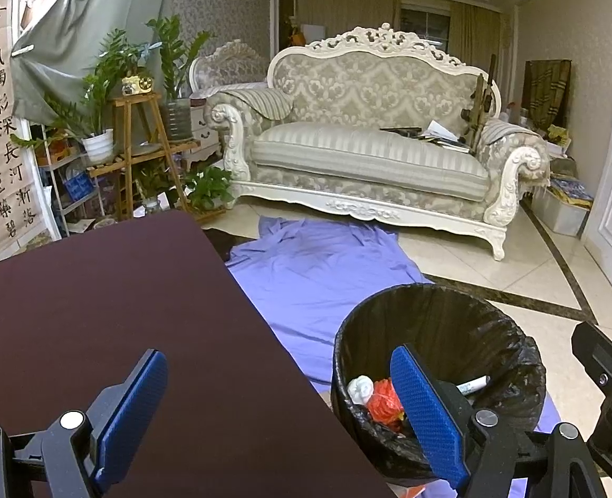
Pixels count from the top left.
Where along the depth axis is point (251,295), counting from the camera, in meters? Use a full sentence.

Point (251,295) has a depth from the camera of 1.222 m.

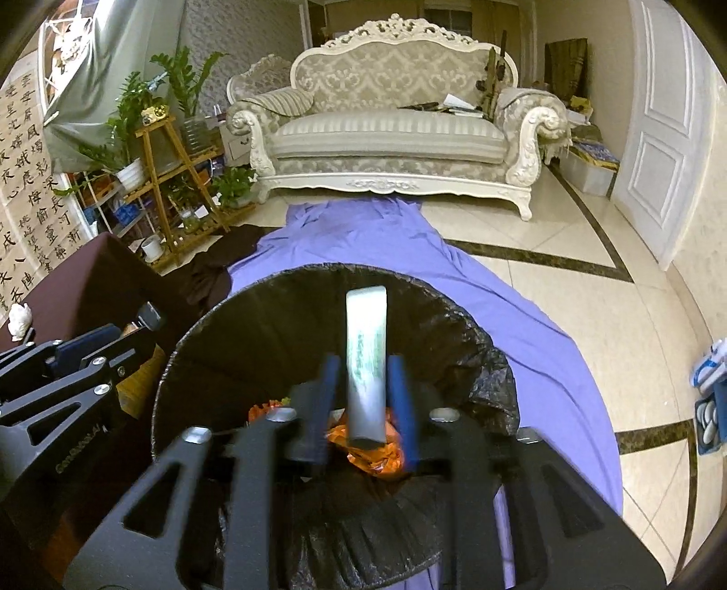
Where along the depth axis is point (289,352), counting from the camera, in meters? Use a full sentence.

Point (289,352) has a depth from the camera of 0.293 m.

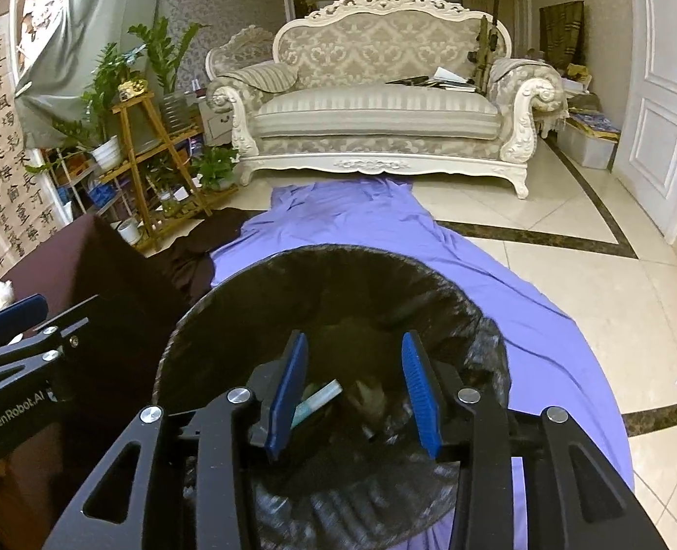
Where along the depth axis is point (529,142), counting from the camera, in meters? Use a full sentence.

Point (529,142) has a depth from the camera of 1.067 m.

